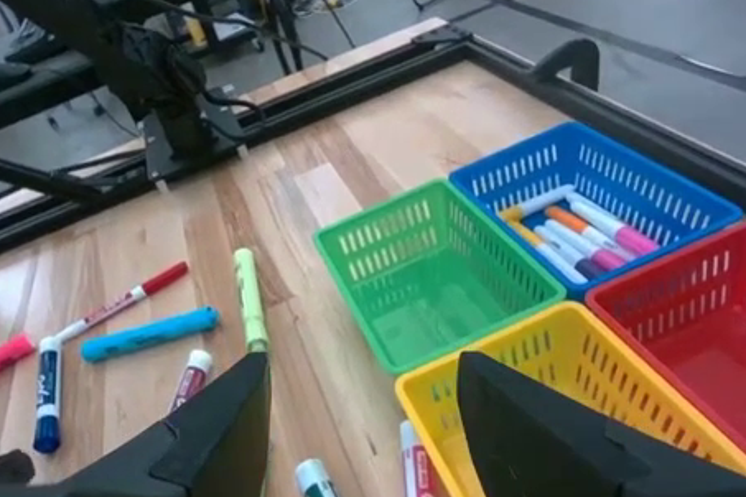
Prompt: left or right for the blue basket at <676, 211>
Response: right

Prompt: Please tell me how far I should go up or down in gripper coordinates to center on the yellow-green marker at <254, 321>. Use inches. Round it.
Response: down by 5

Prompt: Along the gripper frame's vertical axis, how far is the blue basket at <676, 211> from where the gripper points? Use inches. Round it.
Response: down by 1

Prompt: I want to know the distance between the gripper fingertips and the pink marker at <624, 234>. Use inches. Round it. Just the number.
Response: 13

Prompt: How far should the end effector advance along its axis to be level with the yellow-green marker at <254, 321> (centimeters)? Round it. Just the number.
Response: 28

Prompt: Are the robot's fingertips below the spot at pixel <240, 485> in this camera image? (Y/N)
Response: N.

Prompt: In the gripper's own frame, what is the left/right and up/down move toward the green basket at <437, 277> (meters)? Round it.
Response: right by 0.08 and down by 0.09

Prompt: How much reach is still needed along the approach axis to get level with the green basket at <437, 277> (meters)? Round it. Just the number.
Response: 0.29

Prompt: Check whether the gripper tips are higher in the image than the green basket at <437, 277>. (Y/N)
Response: N.

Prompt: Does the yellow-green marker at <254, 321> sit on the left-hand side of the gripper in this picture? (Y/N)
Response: Y.

